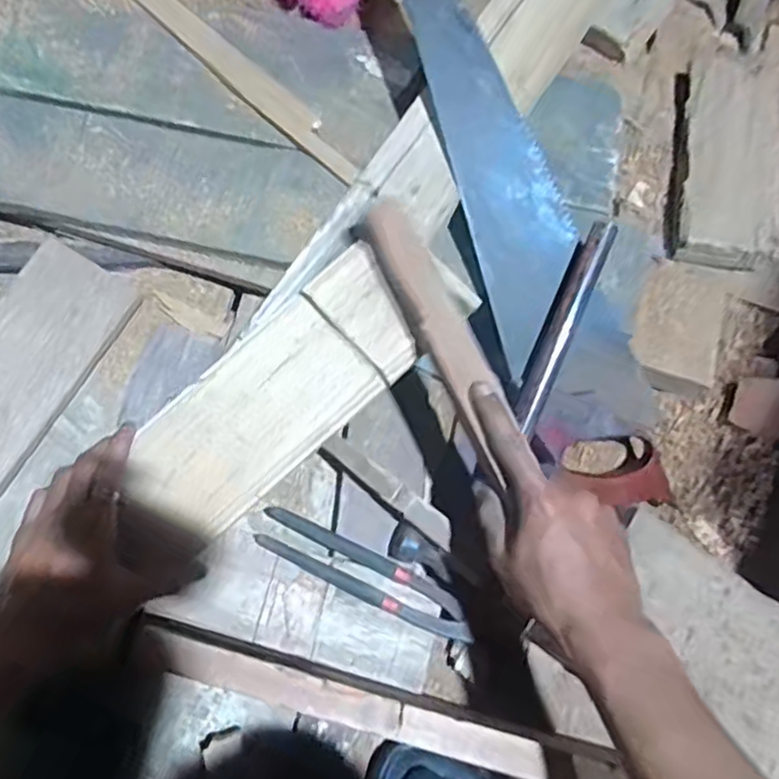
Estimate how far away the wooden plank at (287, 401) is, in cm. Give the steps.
Endpoints: (129, 550), (395, 306)
Real size ≈ 28.6 cm
Size in pixels = √((395 − 129)² + (550 − 306)²) = 361 px
Focal length ≈ 660 px
Depth = focal length × real size / size in pixels = 660 × 28.6 / 361 = 52.3 cm
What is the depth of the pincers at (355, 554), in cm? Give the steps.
Endpoints: (254, 534), (473, 640)
Real size ≈ 20.6 cm
Size in pixels = √((473 − 254)² + (640 − 534)²) = 243 px
Depth = focal length × real size / size in pixels = 660 × 20.6 / 243 = 56.0 cm
